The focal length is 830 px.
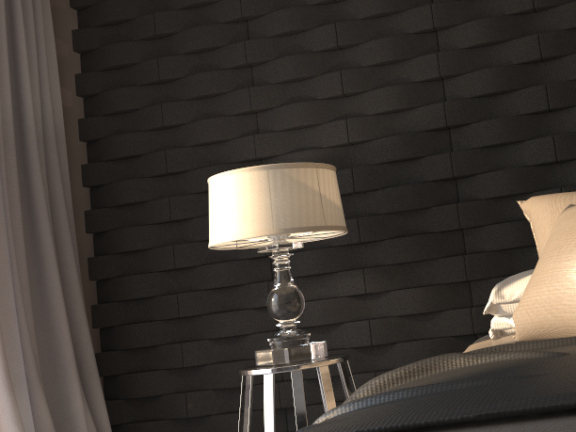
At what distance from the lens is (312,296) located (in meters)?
3.34

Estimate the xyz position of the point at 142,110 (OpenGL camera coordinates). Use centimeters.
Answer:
(-61, 45, -367)

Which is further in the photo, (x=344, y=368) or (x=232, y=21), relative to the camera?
(x=232, y=21)

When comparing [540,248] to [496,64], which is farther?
[496,64]

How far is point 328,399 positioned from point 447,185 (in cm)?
99

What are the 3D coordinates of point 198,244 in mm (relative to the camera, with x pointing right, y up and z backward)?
(-360, -114, -3531)

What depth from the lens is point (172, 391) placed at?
3544mm

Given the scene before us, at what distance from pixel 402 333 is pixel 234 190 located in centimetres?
94

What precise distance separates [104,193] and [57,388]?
32.4 inches

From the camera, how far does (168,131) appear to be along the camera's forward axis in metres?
3.65

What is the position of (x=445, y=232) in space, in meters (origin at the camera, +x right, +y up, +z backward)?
(0.60, -0.07, -3.14)

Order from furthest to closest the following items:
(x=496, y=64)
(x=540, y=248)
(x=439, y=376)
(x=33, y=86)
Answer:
(x=33, y=86), (x=496, y=64), (x=540, y=248), (x=439, y=376)

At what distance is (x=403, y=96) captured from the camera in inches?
126

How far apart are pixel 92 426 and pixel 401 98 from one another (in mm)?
1759

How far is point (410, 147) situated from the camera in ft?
10.5

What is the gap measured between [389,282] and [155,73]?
1346 millimetres

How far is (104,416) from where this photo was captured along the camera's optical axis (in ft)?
11.6

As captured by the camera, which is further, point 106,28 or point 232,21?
point 106,28

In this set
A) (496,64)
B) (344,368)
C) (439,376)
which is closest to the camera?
(439,376)

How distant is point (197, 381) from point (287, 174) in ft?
3.99

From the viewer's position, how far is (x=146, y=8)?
371 centimetres

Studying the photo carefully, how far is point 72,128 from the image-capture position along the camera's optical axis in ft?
12.7

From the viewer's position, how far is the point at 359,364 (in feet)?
10.6
